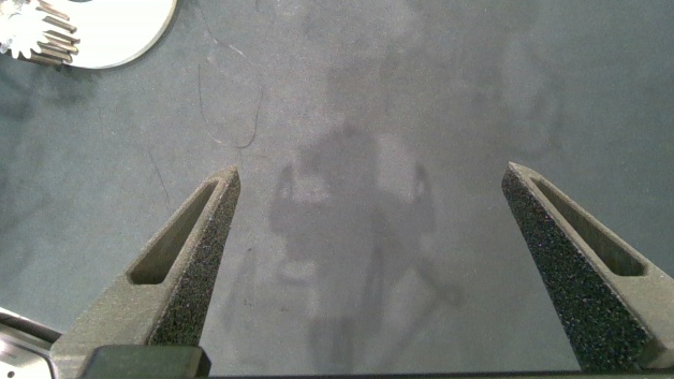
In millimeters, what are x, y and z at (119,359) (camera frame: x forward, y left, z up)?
(64, 40, -31)

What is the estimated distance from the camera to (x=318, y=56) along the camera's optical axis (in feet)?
0.85

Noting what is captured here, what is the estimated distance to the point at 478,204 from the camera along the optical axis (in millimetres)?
274

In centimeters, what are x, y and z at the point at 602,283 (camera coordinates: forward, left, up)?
(7.6, -5.9, -2.1)

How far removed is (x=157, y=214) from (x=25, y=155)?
0.11 metres

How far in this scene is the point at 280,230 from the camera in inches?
11.10

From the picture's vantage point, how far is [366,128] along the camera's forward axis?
267 millimetres

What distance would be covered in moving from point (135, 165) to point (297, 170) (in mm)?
129

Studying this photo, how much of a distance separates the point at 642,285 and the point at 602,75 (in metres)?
0.25

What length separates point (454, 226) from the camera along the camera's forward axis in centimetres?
27.7

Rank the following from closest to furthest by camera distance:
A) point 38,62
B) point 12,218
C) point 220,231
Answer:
point 220,231 < point 38,62 < point 12,218

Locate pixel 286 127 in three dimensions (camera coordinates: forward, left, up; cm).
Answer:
(26.9, 3.9, 4.8)

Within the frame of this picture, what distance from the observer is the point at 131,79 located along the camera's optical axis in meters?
0.27

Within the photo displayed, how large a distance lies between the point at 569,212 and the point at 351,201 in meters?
0.19

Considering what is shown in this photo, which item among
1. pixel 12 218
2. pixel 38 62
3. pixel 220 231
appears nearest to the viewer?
pixel 220 231

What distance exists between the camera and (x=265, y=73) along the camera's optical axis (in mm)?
263

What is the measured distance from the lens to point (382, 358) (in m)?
0.30

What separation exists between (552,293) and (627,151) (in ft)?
0.80

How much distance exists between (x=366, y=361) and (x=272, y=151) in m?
0.20

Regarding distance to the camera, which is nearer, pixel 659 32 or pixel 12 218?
pixel 659 32

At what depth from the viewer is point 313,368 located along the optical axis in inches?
11.84

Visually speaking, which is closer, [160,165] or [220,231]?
[220,231]

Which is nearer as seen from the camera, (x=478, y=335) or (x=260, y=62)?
(x=260, y=62)
